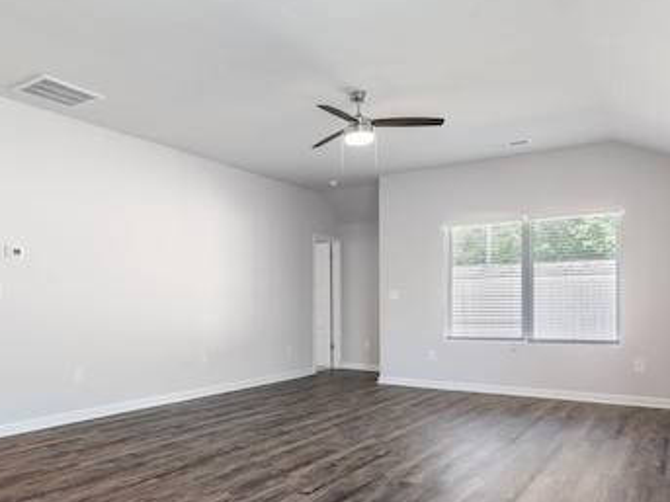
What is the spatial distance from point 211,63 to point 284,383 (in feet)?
15.8

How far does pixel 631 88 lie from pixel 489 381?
147 inches

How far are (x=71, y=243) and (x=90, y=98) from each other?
1.32m

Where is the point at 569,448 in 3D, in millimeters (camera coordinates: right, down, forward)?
(1733, 1524, 4715)

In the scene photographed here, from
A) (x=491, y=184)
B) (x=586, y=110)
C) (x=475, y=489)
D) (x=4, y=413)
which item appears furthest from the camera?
(x=491, y=184)

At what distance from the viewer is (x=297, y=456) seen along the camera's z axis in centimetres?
411

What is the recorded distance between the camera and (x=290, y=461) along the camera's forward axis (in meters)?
3.94

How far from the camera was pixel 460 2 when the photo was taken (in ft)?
12.1

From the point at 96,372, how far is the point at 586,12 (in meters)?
4.68

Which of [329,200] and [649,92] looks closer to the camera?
[649,92]

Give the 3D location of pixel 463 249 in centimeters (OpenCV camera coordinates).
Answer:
(155, 1, 784)

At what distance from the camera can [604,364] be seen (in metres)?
6.99

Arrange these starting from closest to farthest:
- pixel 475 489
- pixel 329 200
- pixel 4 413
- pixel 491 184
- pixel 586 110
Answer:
pixel 475 489 < pixel 4 413 < pixel 586 110 < pixel 491 184 < pixel 329 200

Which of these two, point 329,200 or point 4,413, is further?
point 329,200

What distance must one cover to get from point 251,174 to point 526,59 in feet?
13.4

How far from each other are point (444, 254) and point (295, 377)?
2.68 meters

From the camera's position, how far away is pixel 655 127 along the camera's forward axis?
19.7ft

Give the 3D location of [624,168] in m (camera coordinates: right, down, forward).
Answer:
(2.99, -0.83, 7.09)

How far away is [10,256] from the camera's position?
4.51 meters

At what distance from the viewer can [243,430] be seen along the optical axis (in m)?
4.84

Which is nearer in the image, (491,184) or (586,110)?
(586,110)

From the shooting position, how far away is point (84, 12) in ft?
11.1

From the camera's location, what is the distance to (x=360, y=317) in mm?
9728
